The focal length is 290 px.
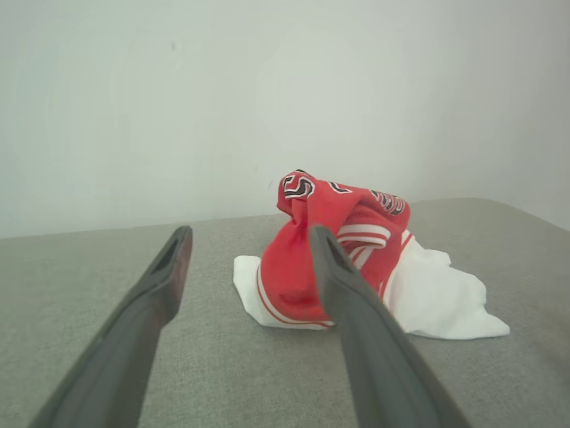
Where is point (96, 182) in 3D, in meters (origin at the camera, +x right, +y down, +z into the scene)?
(-0.342, -0.059, 0.484)

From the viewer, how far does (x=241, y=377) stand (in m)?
0.20

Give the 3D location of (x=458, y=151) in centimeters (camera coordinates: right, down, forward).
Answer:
(43.2, -15.6, 77.6)

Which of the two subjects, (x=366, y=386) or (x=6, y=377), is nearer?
(x=366, y=386)

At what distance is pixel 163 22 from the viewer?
1.448 feet

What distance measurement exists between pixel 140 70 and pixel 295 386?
1.653 ft

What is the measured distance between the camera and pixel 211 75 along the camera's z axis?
49.7 cm

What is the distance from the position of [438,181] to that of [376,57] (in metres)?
0.36

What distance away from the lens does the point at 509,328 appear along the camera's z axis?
277 mm

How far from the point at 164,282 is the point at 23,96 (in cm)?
53.7

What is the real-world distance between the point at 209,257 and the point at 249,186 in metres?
0.29

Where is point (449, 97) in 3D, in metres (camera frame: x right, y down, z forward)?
(0.372, -0.264, 0.704)

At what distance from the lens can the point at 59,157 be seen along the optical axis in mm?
447

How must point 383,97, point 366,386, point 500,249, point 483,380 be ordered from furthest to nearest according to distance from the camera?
point 383,97 → point 500,249 → point 483,380 → point 366,386

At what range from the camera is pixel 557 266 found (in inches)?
15.40

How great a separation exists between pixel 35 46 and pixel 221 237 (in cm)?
40.7

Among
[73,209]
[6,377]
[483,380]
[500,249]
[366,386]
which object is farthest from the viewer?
[73,209]

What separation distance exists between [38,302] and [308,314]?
244 millimetres

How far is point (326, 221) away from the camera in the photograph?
22.6cm

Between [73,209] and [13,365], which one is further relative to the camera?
[73,209]

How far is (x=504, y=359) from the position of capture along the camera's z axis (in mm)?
244

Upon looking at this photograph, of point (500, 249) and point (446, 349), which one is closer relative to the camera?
point (446, 349)

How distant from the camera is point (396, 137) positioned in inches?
27.18
